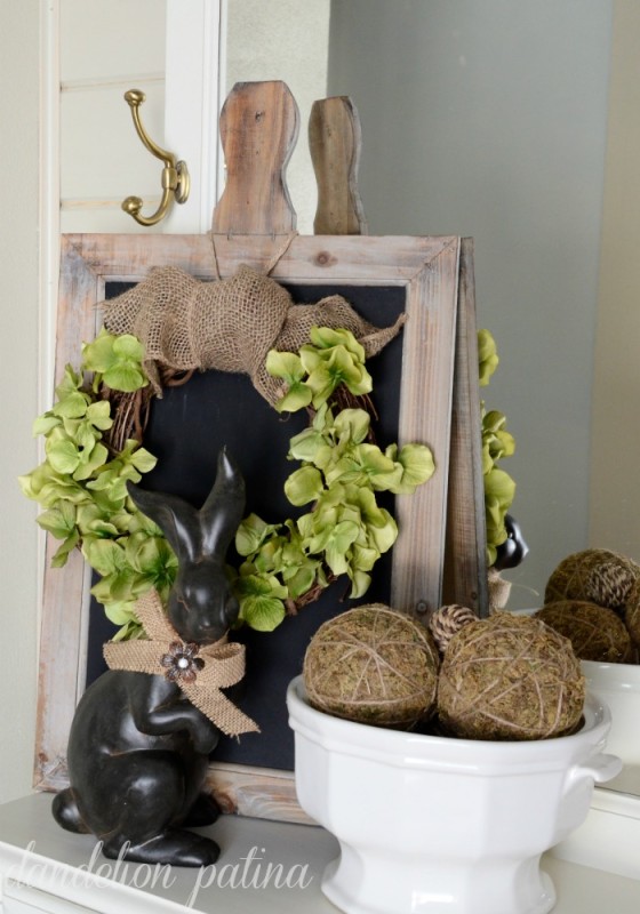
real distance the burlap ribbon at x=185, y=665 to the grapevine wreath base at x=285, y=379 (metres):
0.23
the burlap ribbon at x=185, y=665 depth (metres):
1.20
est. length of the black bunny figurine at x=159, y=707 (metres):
0.31
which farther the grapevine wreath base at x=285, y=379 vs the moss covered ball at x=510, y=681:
grapevine wreath base
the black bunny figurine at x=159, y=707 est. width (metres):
0.12
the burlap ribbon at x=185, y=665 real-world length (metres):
0.12
